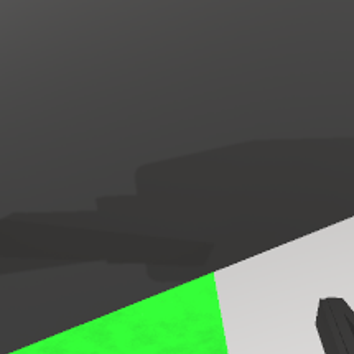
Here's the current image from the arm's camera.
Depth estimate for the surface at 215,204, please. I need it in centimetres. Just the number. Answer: 15.5
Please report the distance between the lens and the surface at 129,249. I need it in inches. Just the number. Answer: 6.4
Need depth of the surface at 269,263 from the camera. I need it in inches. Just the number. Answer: 25.1
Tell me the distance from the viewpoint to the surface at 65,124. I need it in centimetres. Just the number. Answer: 13.6
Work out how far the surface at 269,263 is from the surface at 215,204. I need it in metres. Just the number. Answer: 0.497
